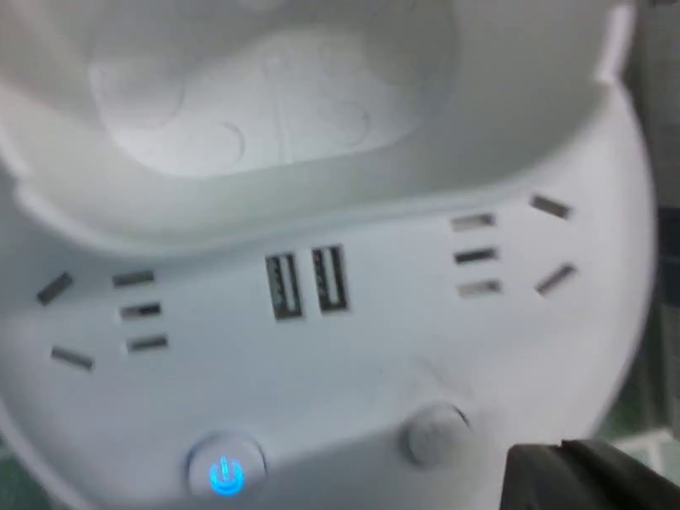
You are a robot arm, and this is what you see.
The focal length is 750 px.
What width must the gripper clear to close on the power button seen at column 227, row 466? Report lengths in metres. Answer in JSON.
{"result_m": 0.015}

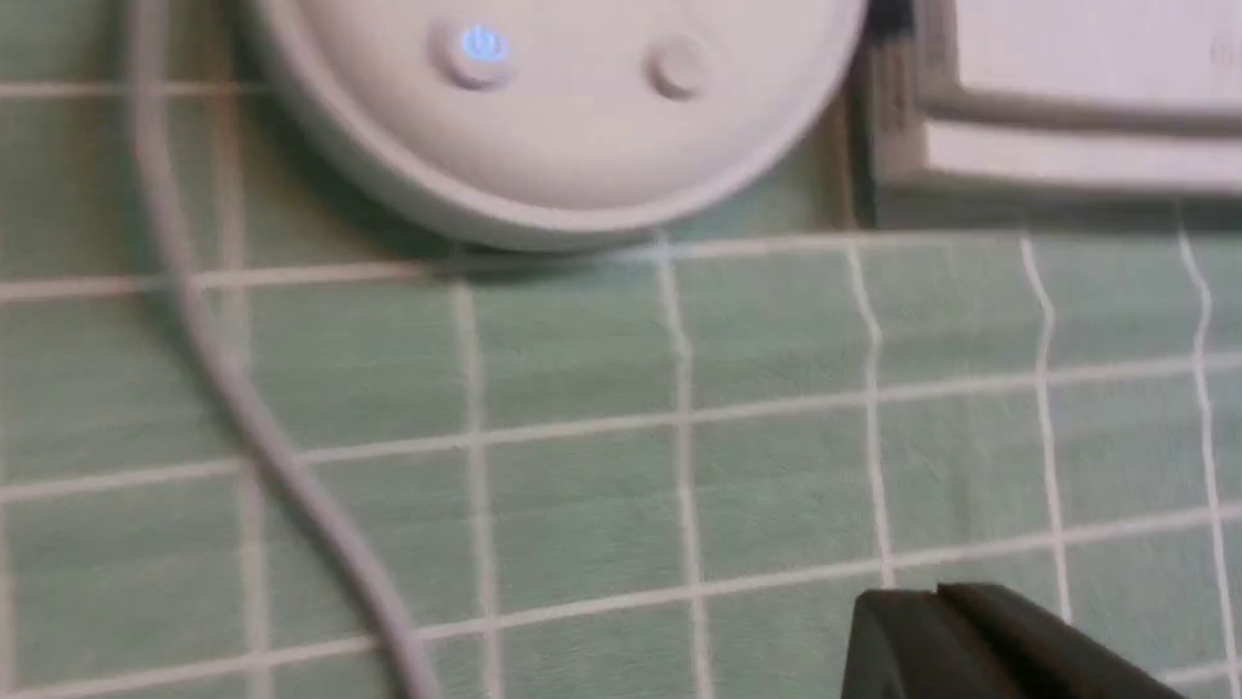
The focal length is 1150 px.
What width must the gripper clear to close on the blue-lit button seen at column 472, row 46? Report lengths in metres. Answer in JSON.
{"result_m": 0.015}

